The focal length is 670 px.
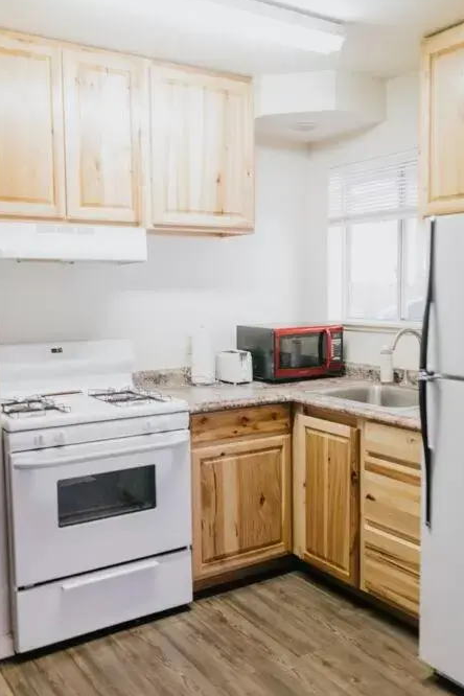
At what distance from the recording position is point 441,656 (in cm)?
227

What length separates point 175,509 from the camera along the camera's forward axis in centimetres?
281

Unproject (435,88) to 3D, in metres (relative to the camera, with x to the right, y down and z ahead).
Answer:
(0.85, -1.08, 2.79)

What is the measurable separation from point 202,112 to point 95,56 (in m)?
0.54

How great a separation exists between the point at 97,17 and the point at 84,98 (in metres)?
0.38

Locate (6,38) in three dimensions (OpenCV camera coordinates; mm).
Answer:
(-897, -1234, 2673)

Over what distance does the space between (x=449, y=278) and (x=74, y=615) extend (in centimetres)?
188

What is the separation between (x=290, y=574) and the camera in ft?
10.8

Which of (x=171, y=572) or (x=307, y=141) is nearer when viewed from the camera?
(x=171, y=572)

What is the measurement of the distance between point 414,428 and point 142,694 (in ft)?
4.44

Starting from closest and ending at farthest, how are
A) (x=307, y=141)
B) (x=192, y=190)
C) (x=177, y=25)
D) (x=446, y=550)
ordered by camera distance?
(x=446, y=550), (x=177, y=25), (x=192, y=190), (x=307, y=141)

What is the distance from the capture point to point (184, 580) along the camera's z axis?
287cm

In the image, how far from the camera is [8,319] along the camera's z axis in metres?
3.10

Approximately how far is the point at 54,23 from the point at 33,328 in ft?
4.33

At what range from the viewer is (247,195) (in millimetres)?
3319

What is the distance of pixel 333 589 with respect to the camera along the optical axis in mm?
3084

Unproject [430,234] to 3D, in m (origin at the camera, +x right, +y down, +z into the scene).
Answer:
(0.66, -0.38, 2.22)

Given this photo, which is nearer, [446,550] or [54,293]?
[446,550]

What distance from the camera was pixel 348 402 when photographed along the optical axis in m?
2.93

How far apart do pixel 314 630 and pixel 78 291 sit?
1876 millimetres

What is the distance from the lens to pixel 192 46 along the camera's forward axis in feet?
9.42

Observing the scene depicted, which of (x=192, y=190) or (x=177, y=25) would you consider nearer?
(x=177, y=25)

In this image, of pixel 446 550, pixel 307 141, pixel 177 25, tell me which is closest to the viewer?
pixel 446 550
